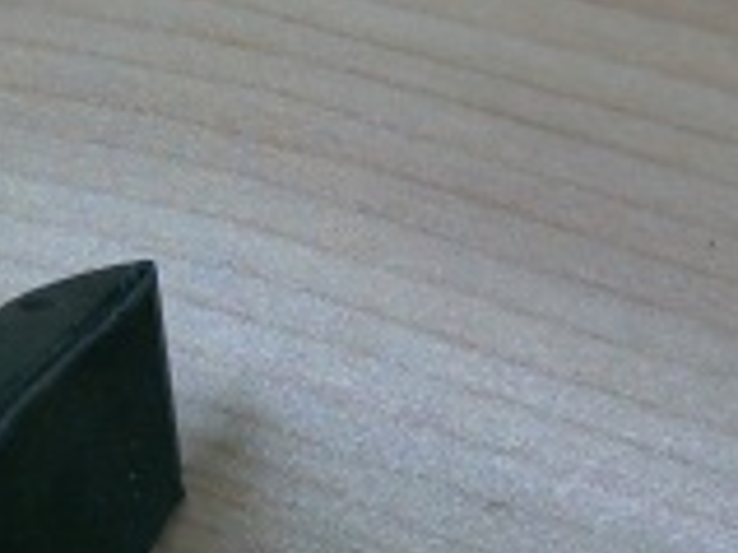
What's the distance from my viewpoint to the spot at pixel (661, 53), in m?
About 0.115 m.
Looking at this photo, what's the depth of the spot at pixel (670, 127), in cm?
11.1 cm or so.
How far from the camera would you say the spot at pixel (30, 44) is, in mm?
The spot at pixel (30, 44) sits about 129 mm away.
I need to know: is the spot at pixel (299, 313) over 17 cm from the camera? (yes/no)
no
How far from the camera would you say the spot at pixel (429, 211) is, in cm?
Its depth is about 11.1 cm.
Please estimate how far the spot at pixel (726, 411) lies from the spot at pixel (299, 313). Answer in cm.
Around 4.5 cm, point to point.
